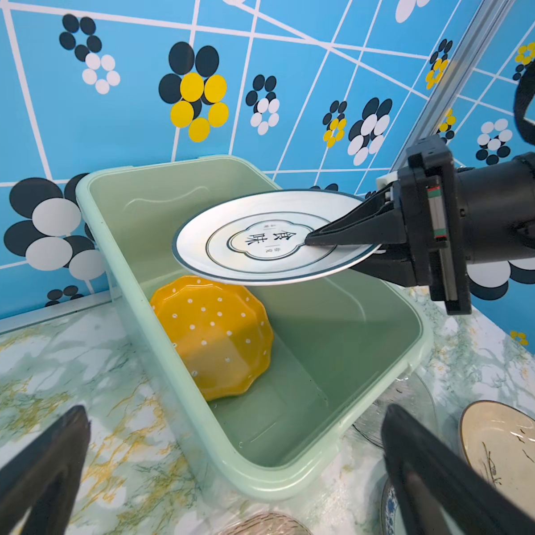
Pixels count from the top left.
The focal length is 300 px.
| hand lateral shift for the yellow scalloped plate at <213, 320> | Left 1.0 inches. |
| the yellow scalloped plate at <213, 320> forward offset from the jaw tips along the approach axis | 11.9 inches. |
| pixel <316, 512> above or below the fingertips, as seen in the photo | Below. |
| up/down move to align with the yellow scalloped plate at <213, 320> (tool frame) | Down 8.2 inches. |
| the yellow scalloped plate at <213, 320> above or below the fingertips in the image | Above. |
